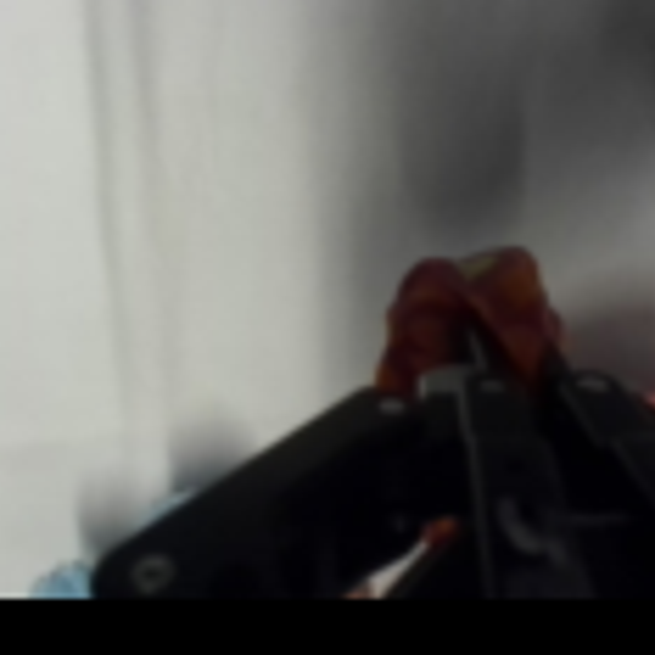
The distance from the surface at (282,159) to the surface at (428,165) is 6.2 cm.
The camera sees the surface at (601,64) at a depth of 25.5 cm.
Between the surface at (120,445) and the surface at (557,221), the one lying at greater depth is the surface at (120,445).
The distance from the camera to the surface at (629,277) comes out to 27.9 cm.
The depth of the surface at (377,226) is 28.9 cm.
The surface at (428,165) has a depth from the camera of 27.8 cm.
